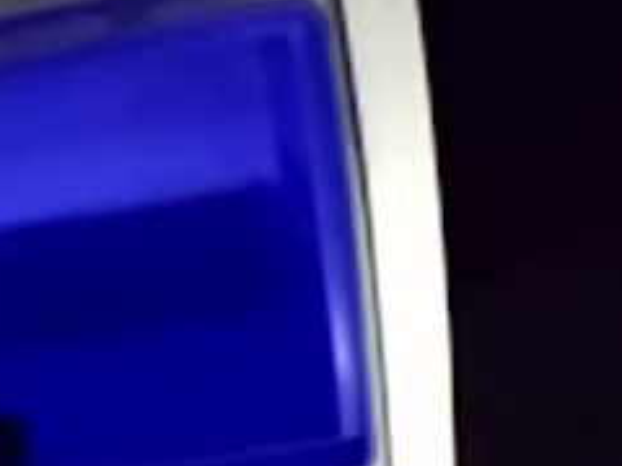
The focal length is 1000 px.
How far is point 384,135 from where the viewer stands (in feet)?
0.880

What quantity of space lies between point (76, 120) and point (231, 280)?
0.060 meters

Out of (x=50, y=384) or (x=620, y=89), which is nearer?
(x=50, y=384)

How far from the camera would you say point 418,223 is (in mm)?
279

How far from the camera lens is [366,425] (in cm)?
21.4

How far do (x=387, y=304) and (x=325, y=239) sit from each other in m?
0.091

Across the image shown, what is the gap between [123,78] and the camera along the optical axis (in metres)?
0.248

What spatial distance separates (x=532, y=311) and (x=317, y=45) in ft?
3.965

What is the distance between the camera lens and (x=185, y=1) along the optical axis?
0.209 meters

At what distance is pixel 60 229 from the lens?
0.854 ft

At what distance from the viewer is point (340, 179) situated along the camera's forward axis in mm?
193

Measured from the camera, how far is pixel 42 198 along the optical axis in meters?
0.257

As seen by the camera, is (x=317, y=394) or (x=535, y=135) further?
(x=535, y=135)

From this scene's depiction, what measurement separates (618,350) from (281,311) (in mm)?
1231

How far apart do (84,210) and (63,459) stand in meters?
0.071

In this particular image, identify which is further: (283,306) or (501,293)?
(501,293)

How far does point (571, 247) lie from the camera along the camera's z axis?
132.1 cm

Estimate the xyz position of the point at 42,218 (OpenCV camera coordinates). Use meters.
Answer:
(-0.071, -0.004, 0.259)

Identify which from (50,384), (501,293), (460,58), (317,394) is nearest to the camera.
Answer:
(317,394)

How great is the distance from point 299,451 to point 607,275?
121.2cm

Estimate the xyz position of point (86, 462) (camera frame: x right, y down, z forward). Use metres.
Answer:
(-0.050, 0.052, 0.218)

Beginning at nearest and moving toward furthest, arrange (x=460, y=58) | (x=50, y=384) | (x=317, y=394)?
(x=317, y=394) → (x=50, y=384) → (x=460, y=58)

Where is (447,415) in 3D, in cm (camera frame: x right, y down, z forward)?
(4.3, 5.5, 30.2)
